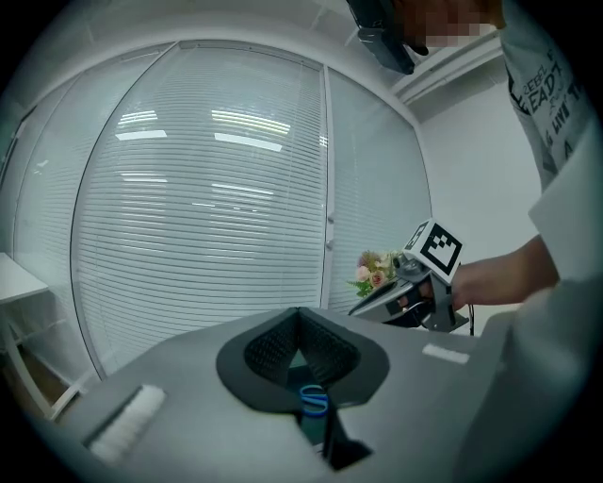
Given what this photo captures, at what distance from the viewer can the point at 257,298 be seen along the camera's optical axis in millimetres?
465

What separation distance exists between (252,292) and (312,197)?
1.390ft

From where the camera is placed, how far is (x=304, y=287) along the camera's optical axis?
533mm

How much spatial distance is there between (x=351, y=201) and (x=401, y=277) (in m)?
0.509

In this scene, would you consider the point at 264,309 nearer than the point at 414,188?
Yes

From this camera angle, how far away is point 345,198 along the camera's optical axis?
616 millimetres

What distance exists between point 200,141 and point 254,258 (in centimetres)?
47.5

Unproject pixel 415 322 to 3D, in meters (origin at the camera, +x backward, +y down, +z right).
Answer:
(-0.170, 0.131, 0.184)

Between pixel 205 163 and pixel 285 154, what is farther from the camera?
pixel 285 154

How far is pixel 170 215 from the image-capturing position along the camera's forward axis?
364mm

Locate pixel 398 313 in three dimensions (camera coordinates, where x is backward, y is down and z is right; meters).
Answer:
(-0.154, 0.098, 0.130)

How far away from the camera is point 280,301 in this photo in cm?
49.3

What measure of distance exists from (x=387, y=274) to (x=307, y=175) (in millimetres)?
461

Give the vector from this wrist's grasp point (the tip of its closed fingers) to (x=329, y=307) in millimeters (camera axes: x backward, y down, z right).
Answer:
(-453, 231, 116)

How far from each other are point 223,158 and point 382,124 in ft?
3.626

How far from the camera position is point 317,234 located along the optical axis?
56.0cm

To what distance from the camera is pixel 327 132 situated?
0.588 meters

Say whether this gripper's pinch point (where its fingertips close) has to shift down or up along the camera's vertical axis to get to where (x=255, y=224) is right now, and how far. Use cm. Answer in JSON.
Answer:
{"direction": "up", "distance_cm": 10.5}

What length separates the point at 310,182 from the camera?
0.558 m

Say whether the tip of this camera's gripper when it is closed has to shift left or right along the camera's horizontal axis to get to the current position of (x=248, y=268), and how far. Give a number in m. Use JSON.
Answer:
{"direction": "left", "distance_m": 0.182}

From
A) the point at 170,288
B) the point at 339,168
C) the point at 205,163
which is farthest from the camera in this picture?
the point at 339,168

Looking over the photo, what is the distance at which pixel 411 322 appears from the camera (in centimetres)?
17.5

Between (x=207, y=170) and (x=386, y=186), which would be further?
(x=386, y=186)

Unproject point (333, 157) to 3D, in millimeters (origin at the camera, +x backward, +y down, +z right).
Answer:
(-578, -373, 149)

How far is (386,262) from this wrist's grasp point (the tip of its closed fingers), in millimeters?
315

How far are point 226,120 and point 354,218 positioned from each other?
69.3cm

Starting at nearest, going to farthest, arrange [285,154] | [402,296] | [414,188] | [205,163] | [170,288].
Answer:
1. [402,296]
2. [170,288]
3. [205,163]
4. [285,154]
5. [414,188]
